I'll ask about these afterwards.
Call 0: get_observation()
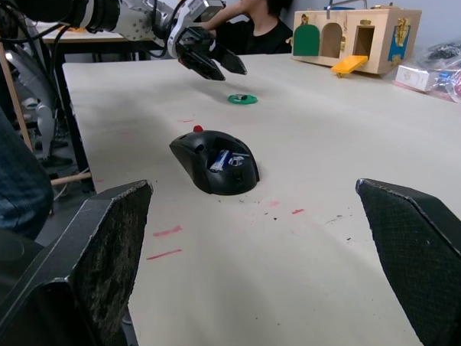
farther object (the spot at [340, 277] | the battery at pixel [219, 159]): the battery at pixel [219, 159]
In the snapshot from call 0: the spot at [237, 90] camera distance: 55.9 centimeters
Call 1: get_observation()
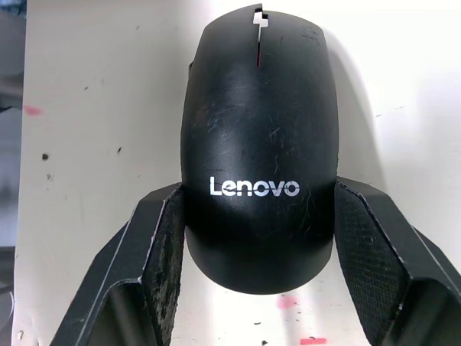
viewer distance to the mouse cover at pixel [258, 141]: 8.6 centimeters
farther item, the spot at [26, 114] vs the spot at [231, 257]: the spot at [26, 114]
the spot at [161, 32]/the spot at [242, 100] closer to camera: the spot at [242, 100]
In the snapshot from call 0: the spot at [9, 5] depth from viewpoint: 34.0 centimeters
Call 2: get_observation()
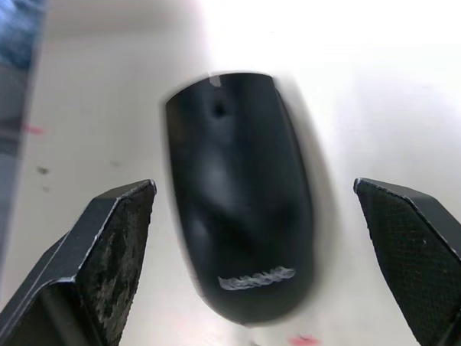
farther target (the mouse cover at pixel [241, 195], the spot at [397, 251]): the mouse cover at pixel [241, 195]
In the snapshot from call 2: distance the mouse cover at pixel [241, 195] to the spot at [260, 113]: 4.0 centimeters
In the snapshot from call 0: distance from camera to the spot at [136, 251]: 8.8 centimeters
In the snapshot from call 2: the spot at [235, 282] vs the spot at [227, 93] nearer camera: the spot at [235, 282]
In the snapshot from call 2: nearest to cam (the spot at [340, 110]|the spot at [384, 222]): the spot at [384, 222]
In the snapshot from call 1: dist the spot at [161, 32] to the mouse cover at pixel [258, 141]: 9.3 centimeters
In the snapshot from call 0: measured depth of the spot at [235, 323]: 14.4 centimeters
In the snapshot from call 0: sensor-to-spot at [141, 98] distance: 49.5 centimeters
